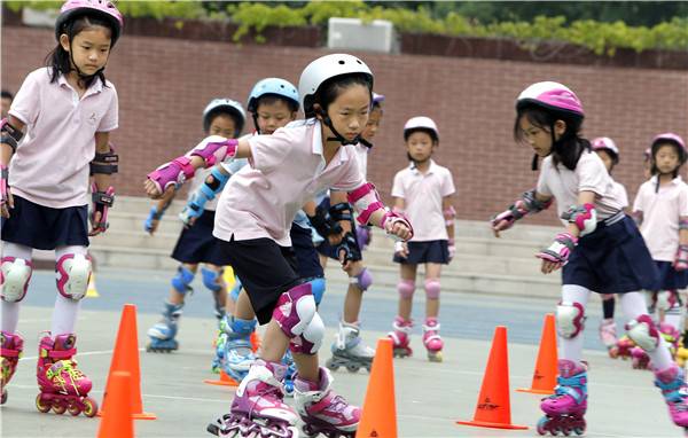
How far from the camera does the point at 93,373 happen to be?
15.0 m

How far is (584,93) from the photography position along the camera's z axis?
132 ft

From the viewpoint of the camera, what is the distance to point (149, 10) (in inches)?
1645

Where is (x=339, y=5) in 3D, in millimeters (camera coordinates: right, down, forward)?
(-73, -3909, 41549)

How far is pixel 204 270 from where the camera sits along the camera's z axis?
61.8ft

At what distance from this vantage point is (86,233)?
1219 cm

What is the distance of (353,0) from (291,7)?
4.84 metres

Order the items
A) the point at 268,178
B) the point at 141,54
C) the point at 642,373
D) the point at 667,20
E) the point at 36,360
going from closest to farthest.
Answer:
the point at 268,178, the point at 36,360, the point at 642,373, the point at 141,54, the point at 667,20

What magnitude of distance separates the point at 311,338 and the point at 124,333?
1965 mm

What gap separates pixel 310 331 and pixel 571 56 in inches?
1201

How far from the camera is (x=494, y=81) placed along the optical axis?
40.7 metres

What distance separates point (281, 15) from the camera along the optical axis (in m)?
41.5

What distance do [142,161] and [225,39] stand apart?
2725mm

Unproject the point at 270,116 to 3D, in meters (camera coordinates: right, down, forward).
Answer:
(-0.47, -0.66, 14.53)

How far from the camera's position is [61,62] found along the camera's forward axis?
468 inches

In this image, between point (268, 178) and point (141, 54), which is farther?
point (141, 54)

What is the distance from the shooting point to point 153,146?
42156mm

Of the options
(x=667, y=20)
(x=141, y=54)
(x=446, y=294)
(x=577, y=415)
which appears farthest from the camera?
(x=667, y=20)

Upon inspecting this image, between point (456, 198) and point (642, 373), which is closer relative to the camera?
point (642, 373)

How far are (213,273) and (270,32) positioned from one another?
23.3 m

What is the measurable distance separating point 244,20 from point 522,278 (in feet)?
27.1

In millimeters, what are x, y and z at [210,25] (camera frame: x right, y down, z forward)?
(-2476, -3581, 42130)

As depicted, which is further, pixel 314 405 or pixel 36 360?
pixel 36 360
